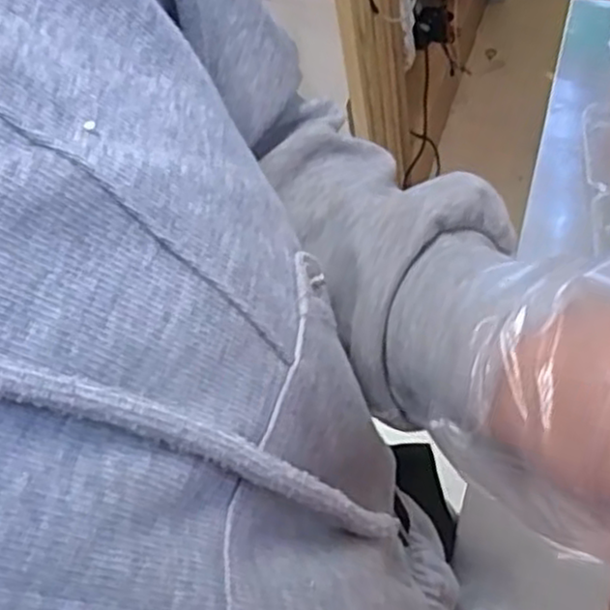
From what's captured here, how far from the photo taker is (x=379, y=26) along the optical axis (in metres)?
1.188

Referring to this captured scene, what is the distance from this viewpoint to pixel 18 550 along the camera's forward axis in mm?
131

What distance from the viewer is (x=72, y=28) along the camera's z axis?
16.5 centimetres

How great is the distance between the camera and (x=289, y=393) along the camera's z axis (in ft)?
0.594

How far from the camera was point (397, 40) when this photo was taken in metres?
1.257

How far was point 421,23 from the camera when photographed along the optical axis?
1.705 meters

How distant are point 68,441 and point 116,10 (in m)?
0.096

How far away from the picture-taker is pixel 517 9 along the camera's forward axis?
1961 millimetres

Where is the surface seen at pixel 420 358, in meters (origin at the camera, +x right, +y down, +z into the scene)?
(0.037, 0.016, 0.232)

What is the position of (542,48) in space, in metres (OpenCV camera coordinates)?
(0.628, -0.671, 1.883)

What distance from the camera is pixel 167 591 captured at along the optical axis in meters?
0.146

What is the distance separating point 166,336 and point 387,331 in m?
0.111

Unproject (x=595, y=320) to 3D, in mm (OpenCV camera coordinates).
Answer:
(70, 3, 172)

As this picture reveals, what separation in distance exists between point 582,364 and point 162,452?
96 mm

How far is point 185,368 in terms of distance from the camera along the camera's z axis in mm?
159
